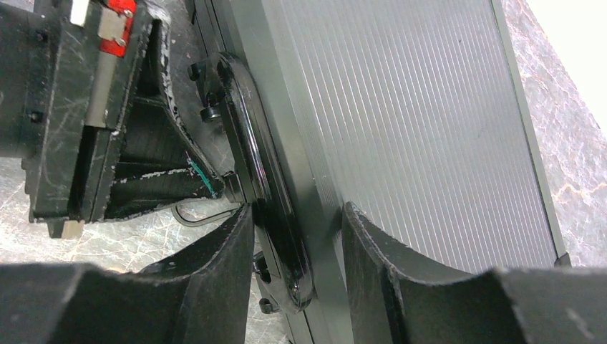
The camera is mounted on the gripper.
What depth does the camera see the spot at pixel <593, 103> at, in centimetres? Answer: ~47.2 centimetres
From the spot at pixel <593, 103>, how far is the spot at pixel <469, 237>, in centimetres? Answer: ~45.1 centimetres
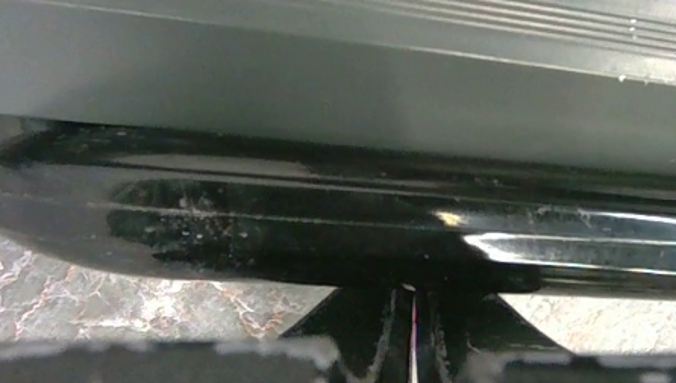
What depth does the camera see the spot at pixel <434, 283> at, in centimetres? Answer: ~7.9 centimetres
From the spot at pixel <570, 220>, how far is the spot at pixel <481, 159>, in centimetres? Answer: ~1.3 centimetres
